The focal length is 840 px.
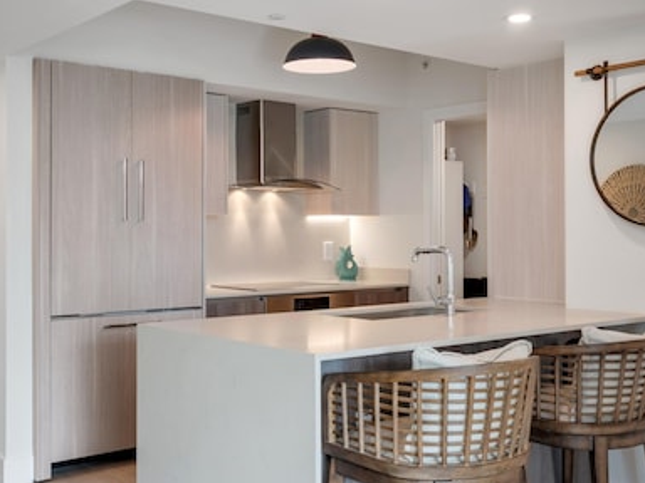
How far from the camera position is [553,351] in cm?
293

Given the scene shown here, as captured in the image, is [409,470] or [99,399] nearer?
[409,470]

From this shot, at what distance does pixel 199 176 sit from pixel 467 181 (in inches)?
119

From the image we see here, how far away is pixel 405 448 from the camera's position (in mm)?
2361

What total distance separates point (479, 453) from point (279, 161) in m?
3.53

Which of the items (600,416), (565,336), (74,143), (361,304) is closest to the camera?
(600,416)

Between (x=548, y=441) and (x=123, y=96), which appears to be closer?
(x=548, y=441)

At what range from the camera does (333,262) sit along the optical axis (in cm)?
634

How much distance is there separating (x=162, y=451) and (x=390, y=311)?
1251 millimetres

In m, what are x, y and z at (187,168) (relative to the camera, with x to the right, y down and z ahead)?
(-0.76, -0.41, 4.71)

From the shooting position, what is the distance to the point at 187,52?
4.73 meters

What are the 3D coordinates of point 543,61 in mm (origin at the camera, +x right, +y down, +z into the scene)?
(1152, -944, 4397)

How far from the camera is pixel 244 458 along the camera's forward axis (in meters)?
2.65

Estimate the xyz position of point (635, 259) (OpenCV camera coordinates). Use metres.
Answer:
(1.34, 0.07, 3.64)

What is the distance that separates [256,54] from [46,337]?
2085 millimetres

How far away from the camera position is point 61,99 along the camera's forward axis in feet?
13.8

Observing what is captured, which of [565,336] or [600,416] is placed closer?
[600,416]

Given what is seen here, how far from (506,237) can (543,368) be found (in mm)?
1643

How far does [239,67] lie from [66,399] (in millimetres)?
2136

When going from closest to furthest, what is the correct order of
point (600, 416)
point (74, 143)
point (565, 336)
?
1. point (600, 416)
2. point (565, 336)
3. point (74, 143)

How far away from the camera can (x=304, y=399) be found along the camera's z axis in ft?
7.98

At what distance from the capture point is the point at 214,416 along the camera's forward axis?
2.76 metres

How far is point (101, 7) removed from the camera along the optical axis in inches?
127
